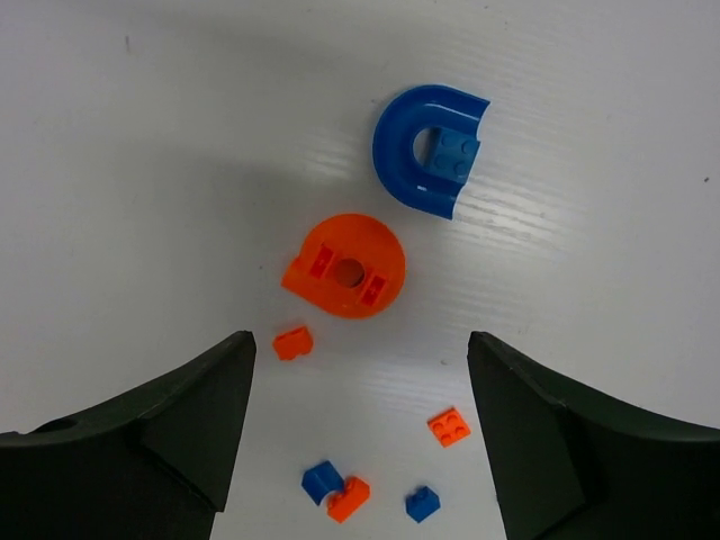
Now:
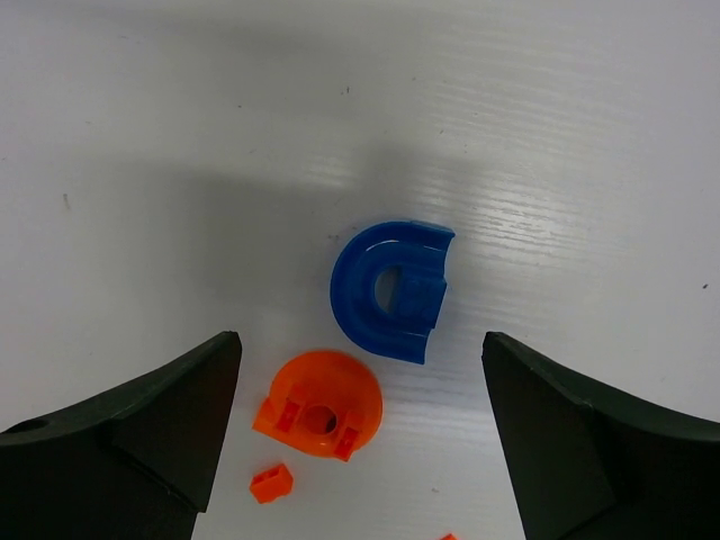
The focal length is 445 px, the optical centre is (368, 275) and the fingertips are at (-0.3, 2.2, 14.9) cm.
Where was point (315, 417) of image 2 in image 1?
[343, 271]
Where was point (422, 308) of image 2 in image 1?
[456, 164]
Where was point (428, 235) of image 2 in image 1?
[464, 101]
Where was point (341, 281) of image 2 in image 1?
[383, 135]
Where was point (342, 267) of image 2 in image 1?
[384, 123]
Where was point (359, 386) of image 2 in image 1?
[387, 249]
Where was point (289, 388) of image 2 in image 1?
[322, 243]
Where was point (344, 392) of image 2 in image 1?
[373, 250]
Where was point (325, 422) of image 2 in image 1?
[353, 278]
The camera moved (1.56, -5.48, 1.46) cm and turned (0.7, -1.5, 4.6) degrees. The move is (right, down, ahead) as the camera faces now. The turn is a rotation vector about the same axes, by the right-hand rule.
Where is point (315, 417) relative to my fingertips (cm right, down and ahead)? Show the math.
In image 1: (343, 271)
Lens distortion: small
Without the rotation = (343, 271) rotated by (-0.7, 1.5, -4.6) degrees = (355, 278)
Disparity in y = 278 - 417 = -139 px
Pixels from centre = 278 - 275 = 3 px
Depth = (focal length × move down - pixels from centre × move ahead) / disparity = (445 × (-5.48) - 3 × 1.46) / (-139) = (-2438.6 - 4.38) / (-139) = -2442.98 / (-139) = 17.6 cm
Right of the camera = (x - centre x) × depth / focal length = (315 - 368) × 17.6 / 445 = -2.1 cm
Down from the camera = (y - centre y) × depth / focal length = (417 - 275) × 17.6 / 445 = 5.6 cm
From the fingertips = (right, down, depth) - fingertips = (-2.1, 5.6, 17.6) - (-0.3, 2.2, 14.9) = (-1.8, 3.4, 2.7) cm
Between the fingers? no
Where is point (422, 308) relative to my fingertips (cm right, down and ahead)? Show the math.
In image 1: (456, 164)
Lens distortion: small
Without the rotation = (456, 164) rotated by (-0.7, 1.5, -4.6) degrees = (459, 162)
Disparity in y = 162 - 308 = -146 px
Pixels from centre = 162 - 275 = -113 px
Depth = (focal length × move down - pixels from centre × move ahead) / disparity = (445 × (-5.48) - (-113) × 1.46) / (-146) = (-2438.6 - (-164.98)) / (-146) = -2273.62 / (-146) = 15.6 cm
Right of the camera = (x - centre x) × depth / focal length = (422 - 368) × 15.6 / 445 = 1.9 cm
Down from the camera = (y - centre y) × depth / focal length = (308 - 275) × 15.6 / 445 = 1.2 cm
From the fingertips = (right, down, depth) - fingertips = (1.9, 1.2, 15.6) - (-0.3, 2.2, 14.9) = (2.2, -1.0, 0.7) cm
Between the fingers? maybe
